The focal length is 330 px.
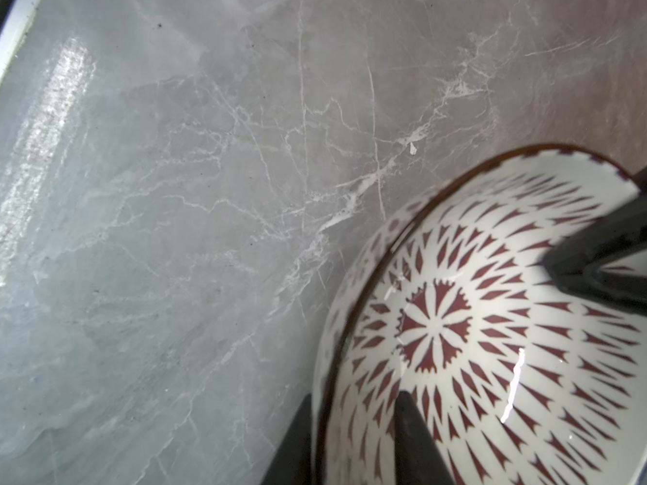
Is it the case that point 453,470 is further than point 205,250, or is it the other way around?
point 205,250

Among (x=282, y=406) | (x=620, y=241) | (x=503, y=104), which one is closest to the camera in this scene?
(x=620, y=241)

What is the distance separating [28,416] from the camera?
0.475 feet

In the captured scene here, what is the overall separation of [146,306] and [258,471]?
9.6 centimetres

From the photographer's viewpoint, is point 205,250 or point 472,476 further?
point 205,250

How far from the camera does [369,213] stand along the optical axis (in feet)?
0.663

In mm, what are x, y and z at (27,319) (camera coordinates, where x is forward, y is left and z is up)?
(145, 116, -28)

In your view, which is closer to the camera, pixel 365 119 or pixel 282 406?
pixel 282 406

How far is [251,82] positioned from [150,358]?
5.36 inches

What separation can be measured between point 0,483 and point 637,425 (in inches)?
9.07

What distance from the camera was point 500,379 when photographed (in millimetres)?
126

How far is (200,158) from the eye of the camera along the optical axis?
16.8 centimetres

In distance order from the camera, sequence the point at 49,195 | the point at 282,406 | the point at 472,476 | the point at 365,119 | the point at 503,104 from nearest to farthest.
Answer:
the point at 472,476, the point at 49,195, the point at 282,406, the point at 365,119, the point at 503,104

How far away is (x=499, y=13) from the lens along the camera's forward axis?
0.252 metres

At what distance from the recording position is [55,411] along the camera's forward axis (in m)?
0.148

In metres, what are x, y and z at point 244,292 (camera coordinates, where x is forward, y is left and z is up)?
(0.174, 0.039, -0.023)

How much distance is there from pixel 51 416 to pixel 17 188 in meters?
0.086

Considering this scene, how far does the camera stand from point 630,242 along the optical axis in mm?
79

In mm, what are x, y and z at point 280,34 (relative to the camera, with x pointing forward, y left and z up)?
(183, 23, 111)

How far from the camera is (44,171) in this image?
147 millimetres

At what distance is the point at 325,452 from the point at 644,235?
0.094 metres

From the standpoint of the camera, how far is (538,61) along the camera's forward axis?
27.0 cm

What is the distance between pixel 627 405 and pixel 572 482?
0.032 metres
